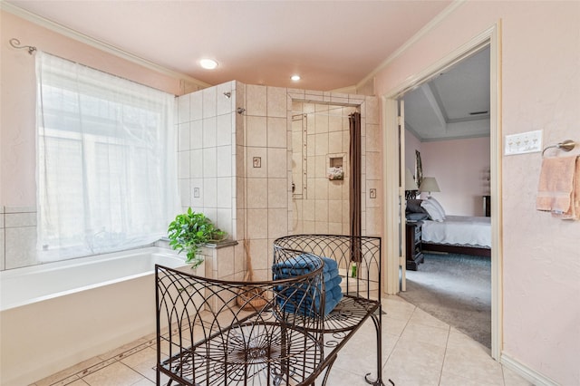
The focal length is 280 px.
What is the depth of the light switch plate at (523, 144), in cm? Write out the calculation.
Edges: (503, 145), (542, 140)
True span ≈ 22.7 cm
Span in pixels = √((542 - 503)² + (145 - 140)²) = 39 px
Distance from the camera = focal length · true span / span in pixels = 280 · 22.7 / 39 = 163.0 cm
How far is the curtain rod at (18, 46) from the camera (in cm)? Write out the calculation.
Edges: (9, 40), (35, 52)
True span ≈ 22.0 cm
Span in pixels = √((35 - 9)² + (52 - 40)²) = 29 px
Distance from the camera = focal length · true span / span in pixels = 280 · 22.0 / 29 = 212.4 cm
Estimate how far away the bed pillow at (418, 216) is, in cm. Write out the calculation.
Edges: (405, 216), (428, 216)
True span ≈ 37.4 cm
Span in pixels = 428 - 405 = 23 px
Distance from the camera = focal length · true span / span in pixels = 280 · 37.4 / 23 = 455.3 cm
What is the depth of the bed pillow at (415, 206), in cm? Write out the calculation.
Edges: (405, 210), (425, 210)
True span ≈ 33.6 cm
Span in pixels = 425 - 405 = 20 px
Distance from the camera = focal length · true span / span in pixels = 280 · 33.6 / 20 = 470.4 cm
